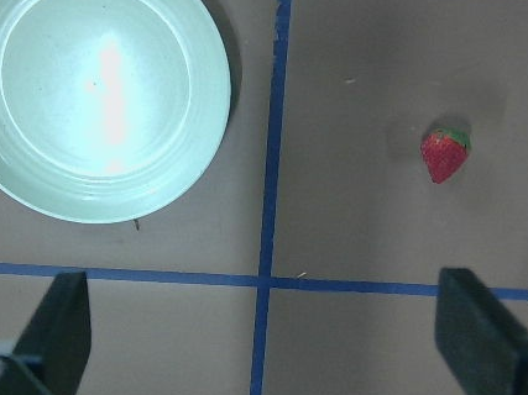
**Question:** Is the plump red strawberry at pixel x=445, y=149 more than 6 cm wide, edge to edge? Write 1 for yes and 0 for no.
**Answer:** 0

